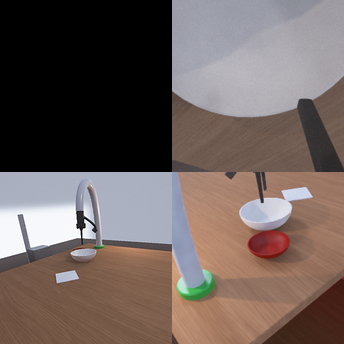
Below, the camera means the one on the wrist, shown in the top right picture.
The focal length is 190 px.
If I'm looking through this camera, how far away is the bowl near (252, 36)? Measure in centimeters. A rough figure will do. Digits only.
19
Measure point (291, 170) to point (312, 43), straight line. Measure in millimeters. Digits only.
346
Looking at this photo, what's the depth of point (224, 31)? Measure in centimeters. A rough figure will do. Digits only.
18
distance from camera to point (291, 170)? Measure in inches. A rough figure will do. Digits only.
17
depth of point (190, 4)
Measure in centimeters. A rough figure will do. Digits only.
15
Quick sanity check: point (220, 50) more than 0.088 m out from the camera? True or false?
True
